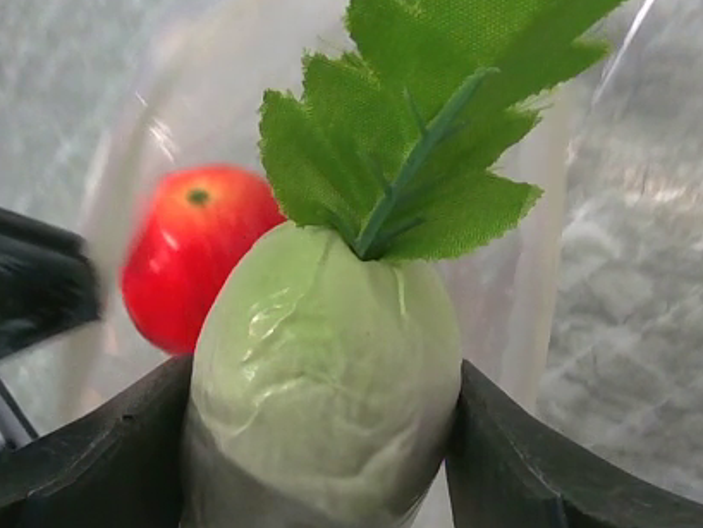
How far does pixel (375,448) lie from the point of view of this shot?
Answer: 10.9 cm
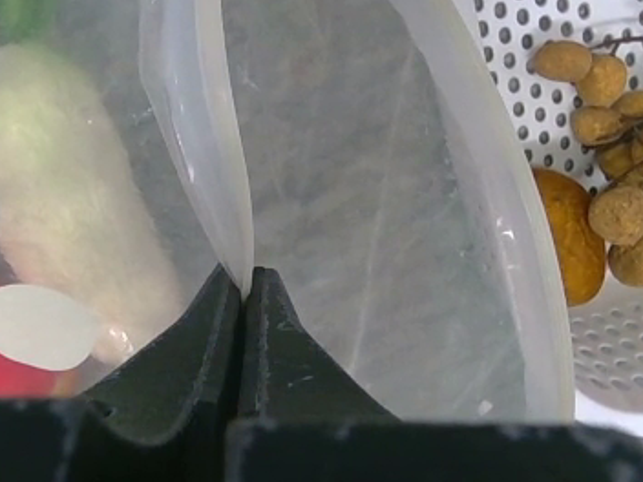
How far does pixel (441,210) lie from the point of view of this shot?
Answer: 35.5 cm
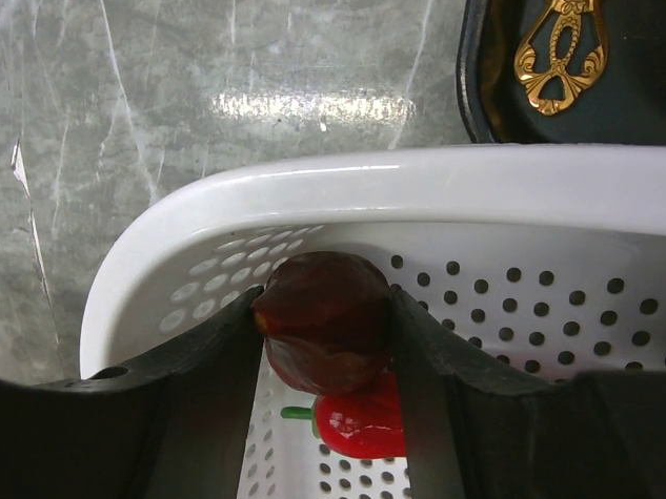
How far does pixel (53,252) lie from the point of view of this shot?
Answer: 24.1 cm
